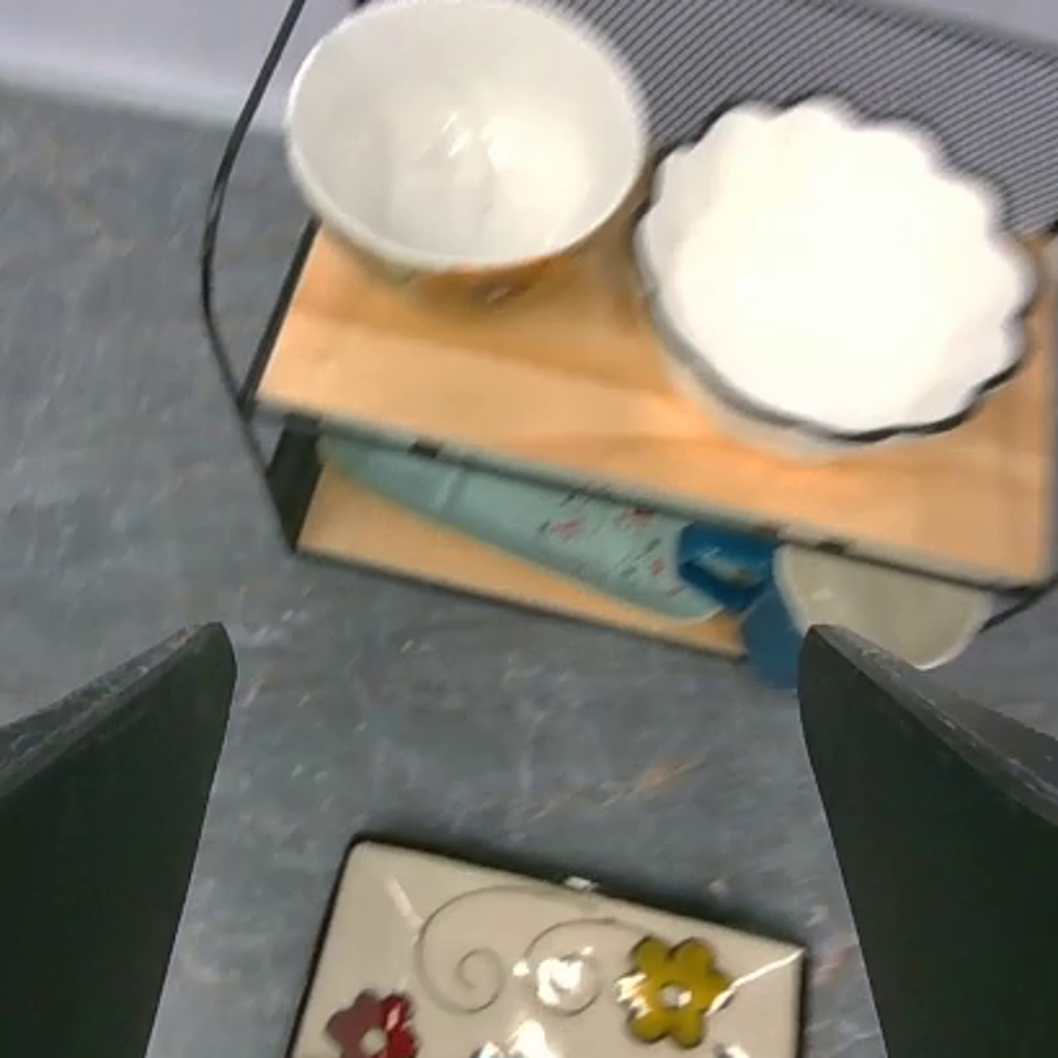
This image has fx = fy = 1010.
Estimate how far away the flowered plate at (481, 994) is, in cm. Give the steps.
Actual span: about 21.3 cm
Edges: (310, 981), (803, 981)
Span in the image = 803 - 310 = 493 px
Distance = focal length * actual span / span in the image = 1010 * 21.3 / 493 = 43.6 cm
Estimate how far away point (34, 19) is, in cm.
58.1
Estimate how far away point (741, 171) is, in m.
0.361
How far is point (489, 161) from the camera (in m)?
0.366
